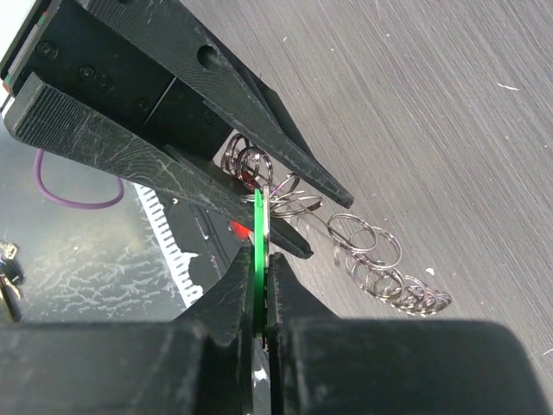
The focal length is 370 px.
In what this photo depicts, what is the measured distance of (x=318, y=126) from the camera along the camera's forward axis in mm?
506

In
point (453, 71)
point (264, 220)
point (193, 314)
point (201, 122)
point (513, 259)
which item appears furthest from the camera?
point (453, 71)

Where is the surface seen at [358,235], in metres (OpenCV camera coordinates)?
(0.106, 0.037, 0.486)

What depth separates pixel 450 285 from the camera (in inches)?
17.95

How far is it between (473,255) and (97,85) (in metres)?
0.450

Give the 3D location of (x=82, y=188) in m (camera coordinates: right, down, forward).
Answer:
(-0.308, -0.031, 0.587)

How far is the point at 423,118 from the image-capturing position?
1.559 ft

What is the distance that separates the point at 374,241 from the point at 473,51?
0.266 meters

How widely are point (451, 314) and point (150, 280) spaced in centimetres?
41.0

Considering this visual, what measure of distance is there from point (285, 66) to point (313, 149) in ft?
0.410

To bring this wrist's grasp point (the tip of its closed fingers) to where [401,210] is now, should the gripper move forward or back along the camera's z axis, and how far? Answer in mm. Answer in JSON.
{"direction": "forward", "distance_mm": 326}

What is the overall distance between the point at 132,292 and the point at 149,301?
30 millimetres

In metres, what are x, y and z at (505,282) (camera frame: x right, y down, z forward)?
(0.270, 0.089, 0.442)

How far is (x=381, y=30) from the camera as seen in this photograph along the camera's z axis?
495 mm

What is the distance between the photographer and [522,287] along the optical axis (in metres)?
0.438

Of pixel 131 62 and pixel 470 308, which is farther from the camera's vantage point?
pixel 470 308

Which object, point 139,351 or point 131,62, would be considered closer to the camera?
point 139,351

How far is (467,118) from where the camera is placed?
1.521ft

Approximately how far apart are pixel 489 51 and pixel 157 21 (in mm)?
472

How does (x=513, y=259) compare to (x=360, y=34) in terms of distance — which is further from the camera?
(x=360, y=34)

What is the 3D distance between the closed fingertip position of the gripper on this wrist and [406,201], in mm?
367

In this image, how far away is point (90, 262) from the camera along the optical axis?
57.4 cm

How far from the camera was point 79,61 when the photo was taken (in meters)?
0.132

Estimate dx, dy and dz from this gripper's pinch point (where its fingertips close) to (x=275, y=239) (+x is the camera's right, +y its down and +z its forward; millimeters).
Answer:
(5, -6, 12)

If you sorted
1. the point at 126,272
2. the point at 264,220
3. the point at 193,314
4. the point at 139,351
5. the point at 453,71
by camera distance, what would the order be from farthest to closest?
the point at 126,272
the point at 453,71
the point at 264,220
the point at 193,314
the point at 139,351

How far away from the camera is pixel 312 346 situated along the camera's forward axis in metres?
0.033

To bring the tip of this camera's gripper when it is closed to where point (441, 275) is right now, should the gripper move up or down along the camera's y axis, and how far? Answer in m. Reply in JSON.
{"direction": "down", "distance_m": 0.063}
